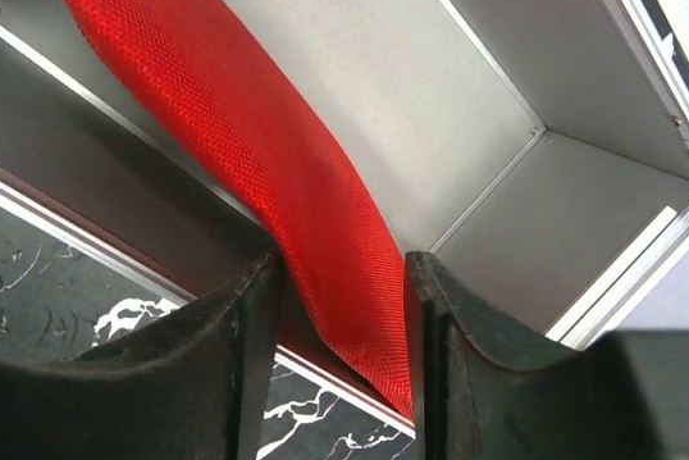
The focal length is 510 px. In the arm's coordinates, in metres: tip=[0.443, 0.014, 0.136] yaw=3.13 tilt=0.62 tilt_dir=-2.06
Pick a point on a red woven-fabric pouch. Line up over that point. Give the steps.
Red woven-fabric pouch: at (146, 12)
Going straight down, the gripper lands at: (275, 162)
Offset right in the picture ≈ -0.046 m
Offset up in the picture ≈ 0.067 m
Picture right, in the arm's axes = (cos(yaw), sin(yaw)) = (cos(3.13), sin(3.13)) = (-1.000, 0.012)
Picture up, in the arm's axes = (-sin(yaw), cos(yaw)) = (-0.012, -1.000)
Move = offset right * picture right + offset up * picture up = -0.046 * (-1.000, 0.012) + 0.067 * (-0.012, -1.000) = (0.045, -0.068) m
New position = tip + move = (0.443, 0.014) + (0.045, -0.068) = (0.488, -0.054) m
Length of the move = sqrt(0.045^2 + (-0.068)^2) = 0.082 m
Lined up to begin with (within 0.02 m)? 0.082 >= 0.02, so no
